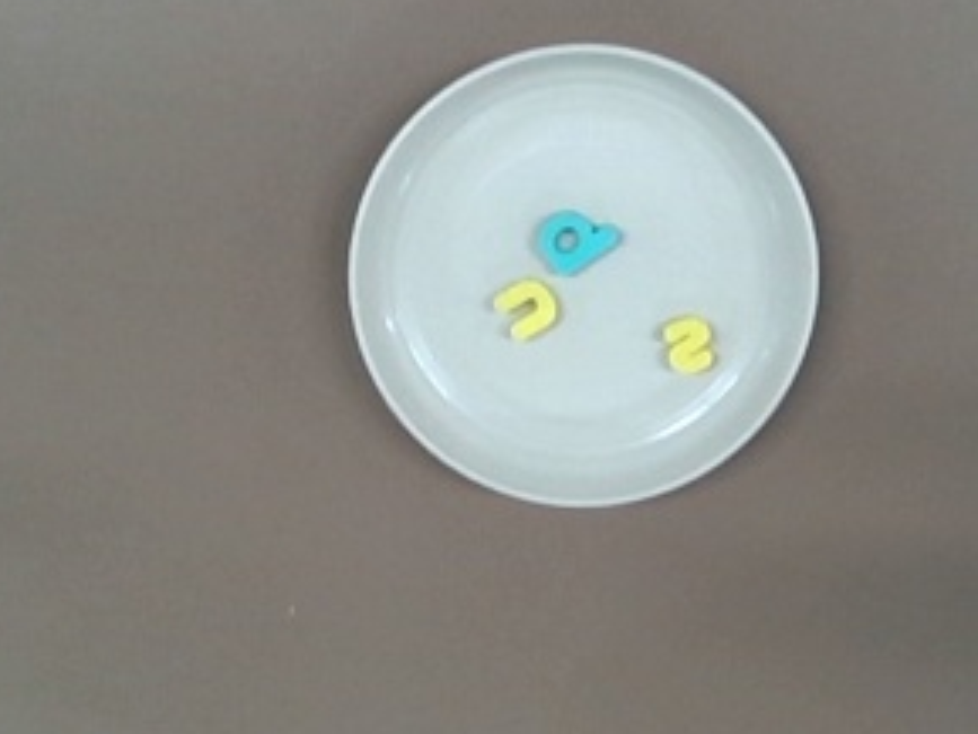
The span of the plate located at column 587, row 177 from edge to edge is 197 millimetres.
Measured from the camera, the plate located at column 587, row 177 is 565 millimetres away.
